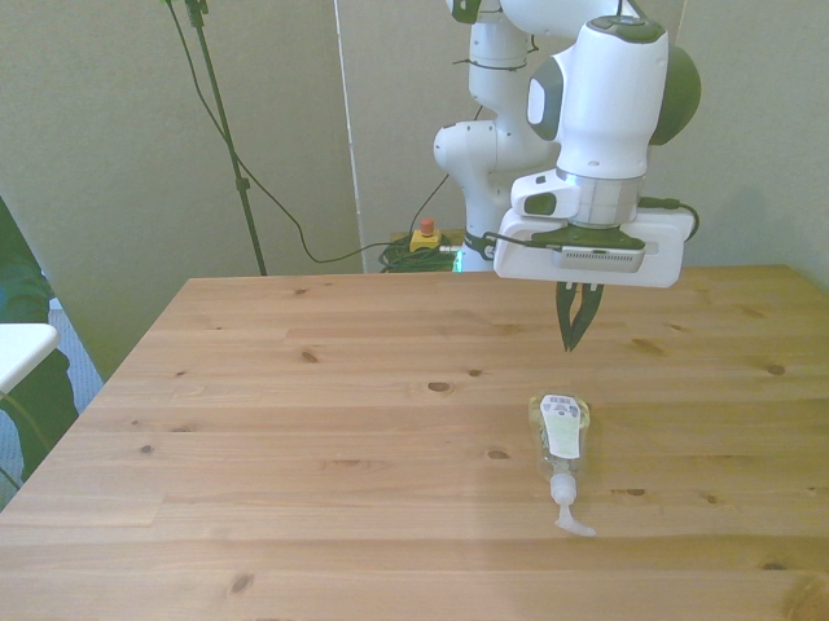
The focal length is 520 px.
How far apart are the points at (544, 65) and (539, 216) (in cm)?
16.5
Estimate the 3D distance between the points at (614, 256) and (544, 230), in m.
0.08
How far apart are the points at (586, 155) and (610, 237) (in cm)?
9.9
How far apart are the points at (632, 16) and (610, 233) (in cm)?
28.3
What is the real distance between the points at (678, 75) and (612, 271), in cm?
20.9
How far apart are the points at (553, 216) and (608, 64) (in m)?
0.14
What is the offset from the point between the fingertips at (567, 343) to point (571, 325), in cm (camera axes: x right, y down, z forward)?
-0.3, -2.3, -2.6
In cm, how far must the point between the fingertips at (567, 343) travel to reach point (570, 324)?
3.7
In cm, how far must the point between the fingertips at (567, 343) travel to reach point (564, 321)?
4.1
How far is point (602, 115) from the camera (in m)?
0.46
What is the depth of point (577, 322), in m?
0.60
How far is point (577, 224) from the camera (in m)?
0.53
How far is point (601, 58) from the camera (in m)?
0.45
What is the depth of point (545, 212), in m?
0.52
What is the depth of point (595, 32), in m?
0.45
